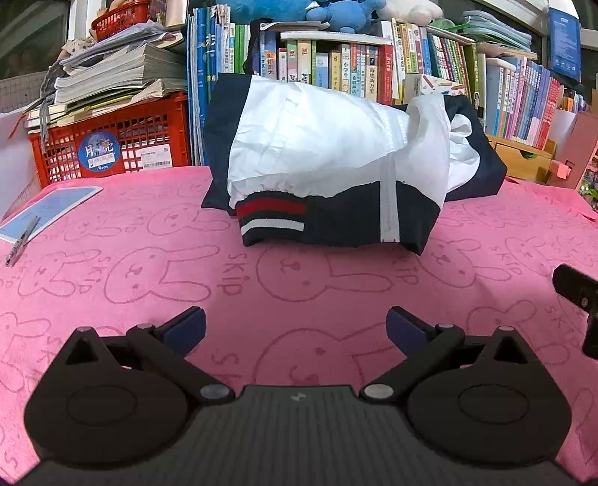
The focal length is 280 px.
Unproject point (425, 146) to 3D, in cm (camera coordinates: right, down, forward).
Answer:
(11.6, -8.8, 22.5)

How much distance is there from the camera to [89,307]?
0.544 feet

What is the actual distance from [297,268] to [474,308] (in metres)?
0.142

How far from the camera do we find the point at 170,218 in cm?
28.3

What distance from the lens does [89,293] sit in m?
0.179

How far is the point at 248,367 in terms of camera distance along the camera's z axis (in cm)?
14.1

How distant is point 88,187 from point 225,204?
0.999 ft

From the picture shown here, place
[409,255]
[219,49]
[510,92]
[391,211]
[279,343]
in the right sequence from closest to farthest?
1. [279,343]
2. [391,211]
3. [409,255]
4. [219,49]
5. [510,92]

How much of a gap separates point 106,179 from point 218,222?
29.9cm

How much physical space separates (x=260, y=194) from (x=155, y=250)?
109mm

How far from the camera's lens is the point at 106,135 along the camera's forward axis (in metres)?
0.378

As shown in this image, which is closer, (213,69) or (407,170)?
(407,170)

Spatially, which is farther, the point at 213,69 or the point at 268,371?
the point at 213,69

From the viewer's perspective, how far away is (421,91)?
406 mm

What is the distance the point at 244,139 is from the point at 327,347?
23.7cm

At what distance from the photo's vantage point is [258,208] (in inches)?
9.41

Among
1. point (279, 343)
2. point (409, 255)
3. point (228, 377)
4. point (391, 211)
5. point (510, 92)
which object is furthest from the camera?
point (510, 92)

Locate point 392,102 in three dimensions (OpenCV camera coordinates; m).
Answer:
(0.175, -0.261, 0.452)

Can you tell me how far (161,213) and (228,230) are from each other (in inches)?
3.81

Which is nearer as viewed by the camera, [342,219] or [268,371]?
[268,371]

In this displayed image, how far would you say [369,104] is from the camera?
0.328m

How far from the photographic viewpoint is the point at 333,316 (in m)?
0.174

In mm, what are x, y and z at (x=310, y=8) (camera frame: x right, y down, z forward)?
(20, -410, 358)
